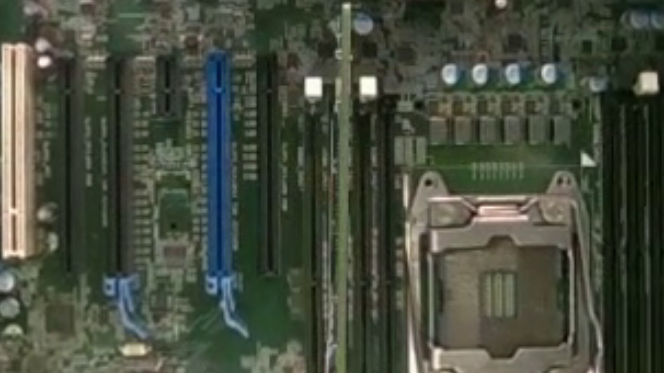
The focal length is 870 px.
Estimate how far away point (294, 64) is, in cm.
36.0
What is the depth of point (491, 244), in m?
0.36
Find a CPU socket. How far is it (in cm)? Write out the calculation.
Pixel: (502, 317)
Edge pixels: (409, 295), (591, 291)
Size in pixels = √((591 - 409)² + (295 - 291)²) = 182 px
True size ≈ 7.6 cm
Distance = focal length × true size / size in pixels = 870 × 7.6 / 182 = 36.3 cm
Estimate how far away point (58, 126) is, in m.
0.35
